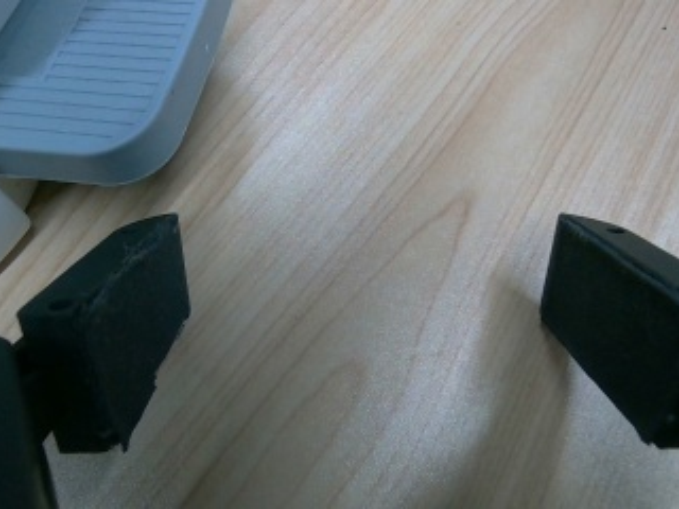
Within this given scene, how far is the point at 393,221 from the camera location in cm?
11.3

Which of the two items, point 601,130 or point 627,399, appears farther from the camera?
point 601,130

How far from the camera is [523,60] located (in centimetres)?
13.6

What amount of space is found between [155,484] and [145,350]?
3.1 centimetres

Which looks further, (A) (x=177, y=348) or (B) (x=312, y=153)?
(B) (x=312, y=153)

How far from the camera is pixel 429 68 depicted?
0.439 ft

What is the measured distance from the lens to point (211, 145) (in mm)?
122

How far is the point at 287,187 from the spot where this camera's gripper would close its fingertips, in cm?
2.9

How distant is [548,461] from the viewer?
92mm

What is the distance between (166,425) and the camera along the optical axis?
93 millimetres

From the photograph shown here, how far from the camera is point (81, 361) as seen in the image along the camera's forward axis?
0.063 metres

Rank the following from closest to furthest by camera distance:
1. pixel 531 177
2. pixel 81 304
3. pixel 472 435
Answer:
pixel 81 304 < pixel 472 435 < pixel 531 177

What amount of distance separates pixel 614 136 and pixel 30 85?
0.139 metres

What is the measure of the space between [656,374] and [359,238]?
0.209 feet

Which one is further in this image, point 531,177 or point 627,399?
point 531,177

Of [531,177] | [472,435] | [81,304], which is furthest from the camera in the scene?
[531,177]

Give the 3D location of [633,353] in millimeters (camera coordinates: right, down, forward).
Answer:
(48, 16, 75)

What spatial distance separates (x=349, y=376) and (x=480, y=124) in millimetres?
77

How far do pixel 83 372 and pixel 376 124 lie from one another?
9.3cm

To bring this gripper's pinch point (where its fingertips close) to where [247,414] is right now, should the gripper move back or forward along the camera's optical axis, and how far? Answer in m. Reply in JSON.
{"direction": "back", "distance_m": 0.018}

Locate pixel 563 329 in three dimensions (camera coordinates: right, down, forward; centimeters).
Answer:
(4.5, 1.5, 9.3)

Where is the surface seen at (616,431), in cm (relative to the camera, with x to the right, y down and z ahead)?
(5.7, 3.6, 9.4)

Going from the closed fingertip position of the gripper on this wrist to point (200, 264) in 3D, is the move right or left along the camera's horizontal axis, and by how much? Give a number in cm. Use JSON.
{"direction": "left", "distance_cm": 4.1}

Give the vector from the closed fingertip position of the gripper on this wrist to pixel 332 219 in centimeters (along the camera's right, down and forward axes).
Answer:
(-1.1, -1.1, 0.1)

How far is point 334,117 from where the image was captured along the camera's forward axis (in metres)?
0.126

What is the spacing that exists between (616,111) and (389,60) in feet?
0.214

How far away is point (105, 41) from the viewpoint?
9.1 centimetres
